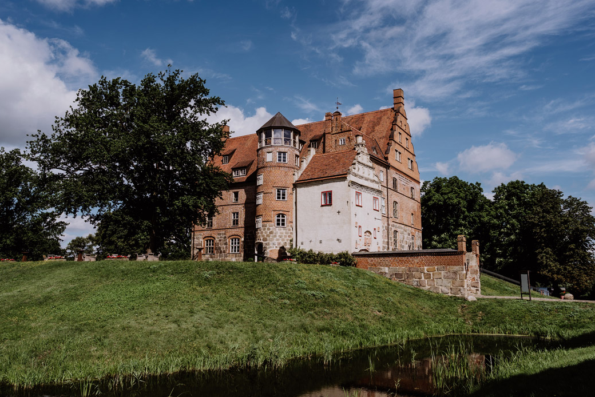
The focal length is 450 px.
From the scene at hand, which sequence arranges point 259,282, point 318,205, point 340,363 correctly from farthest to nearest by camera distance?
point 318,205 → point 259,282 → point 340,363

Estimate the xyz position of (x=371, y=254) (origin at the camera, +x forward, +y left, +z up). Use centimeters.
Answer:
(3463, -557, -423)

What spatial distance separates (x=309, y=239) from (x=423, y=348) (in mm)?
20232

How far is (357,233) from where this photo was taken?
37.1m

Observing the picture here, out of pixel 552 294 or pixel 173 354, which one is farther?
pixel 552 294

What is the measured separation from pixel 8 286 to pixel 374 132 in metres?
35.3

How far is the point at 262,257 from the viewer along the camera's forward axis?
39.7 metres

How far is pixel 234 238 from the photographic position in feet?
148

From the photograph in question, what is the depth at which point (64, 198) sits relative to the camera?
3249 cm

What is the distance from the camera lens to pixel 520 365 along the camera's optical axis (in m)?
13.2

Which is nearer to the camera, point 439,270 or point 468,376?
point 468,376

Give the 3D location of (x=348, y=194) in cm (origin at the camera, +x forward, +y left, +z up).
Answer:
(3714, -413, 31)

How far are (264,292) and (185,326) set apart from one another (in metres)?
6.23

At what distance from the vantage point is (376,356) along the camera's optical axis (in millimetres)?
17497

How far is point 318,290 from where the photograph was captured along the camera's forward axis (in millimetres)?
25018

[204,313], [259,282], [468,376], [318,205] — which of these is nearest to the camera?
[468,376]

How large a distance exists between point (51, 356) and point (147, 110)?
74.4 feet

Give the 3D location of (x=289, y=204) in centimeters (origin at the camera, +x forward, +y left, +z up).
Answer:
(4021, 70, -53)

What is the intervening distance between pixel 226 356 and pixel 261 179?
85.8 feet

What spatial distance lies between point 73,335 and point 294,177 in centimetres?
2671

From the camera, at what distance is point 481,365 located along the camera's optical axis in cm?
1500

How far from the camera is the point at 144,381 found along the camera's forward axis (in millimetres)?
13609

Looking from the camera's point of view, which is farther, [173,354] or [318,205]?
[318,205]
